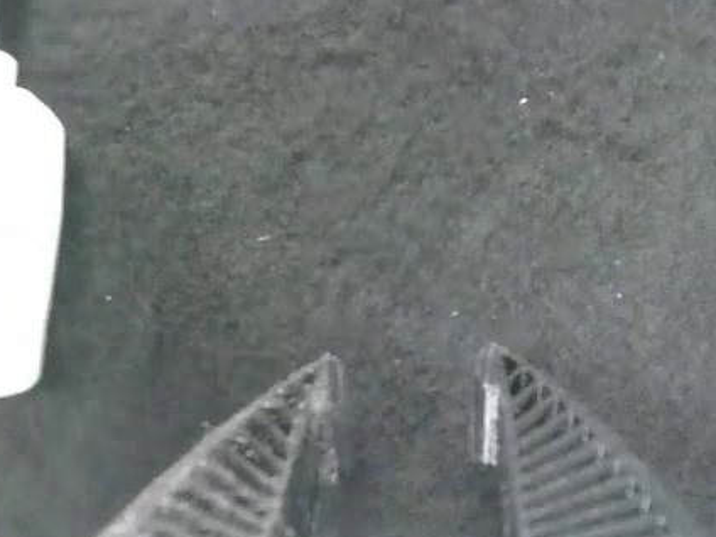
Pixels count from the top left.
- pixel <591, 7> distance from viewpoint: 142 mm
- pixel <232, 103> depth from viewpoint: 141 mm
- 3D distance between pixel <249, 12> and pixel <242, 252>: 44 mm
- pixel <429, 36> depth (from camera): 142 mm
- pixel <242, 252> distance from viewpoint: 139 mm
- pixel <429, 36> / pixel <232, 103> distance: 38 mm
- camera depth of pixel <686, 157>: 139 mm
